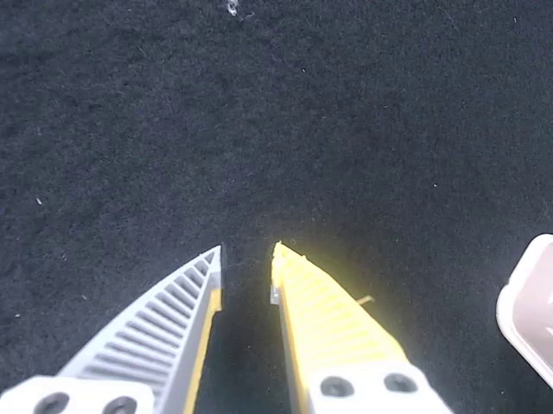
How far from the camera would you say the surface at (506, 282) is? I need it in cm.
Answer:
22.5 centimetres.
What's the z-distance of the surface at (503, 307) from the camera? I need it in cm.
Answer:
Close to 21.9 centimetres.
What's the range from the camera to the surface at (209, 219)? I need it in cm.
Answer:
It's roughly 17.3 centimetres from the lens.
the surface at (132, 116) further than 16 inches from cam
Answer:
no
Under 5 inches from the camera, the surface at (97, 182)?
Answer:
no
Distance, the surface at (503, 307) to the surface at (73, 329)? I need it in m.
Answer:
Just about 0.216 metres.
